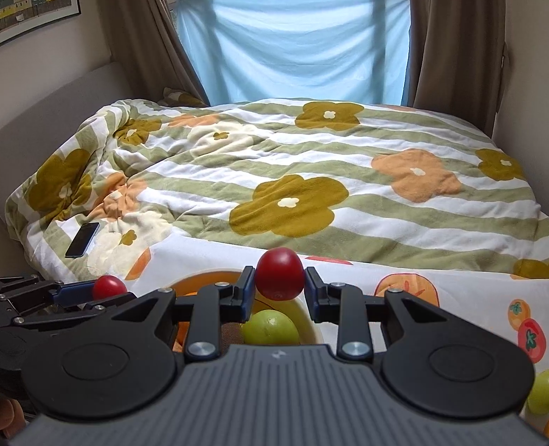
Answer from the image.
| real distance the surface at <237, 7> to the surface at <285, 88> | 56 centimetres |
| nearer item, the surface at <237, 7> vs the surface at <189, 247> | the surface at <189, 247> |
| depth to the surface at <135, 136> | 97 centimetres |
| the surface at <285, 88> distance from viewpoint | 135 centimetres |
